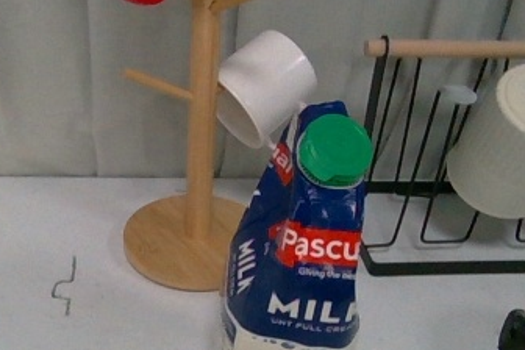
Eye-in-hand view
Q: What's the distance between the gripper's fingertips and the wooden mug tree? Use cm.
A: It's 42.6 cm.
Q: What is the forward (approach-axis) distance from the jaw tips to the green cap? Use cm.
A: Looks like 15.9 cm.
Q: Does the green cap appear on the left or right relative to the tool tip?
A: That's right.
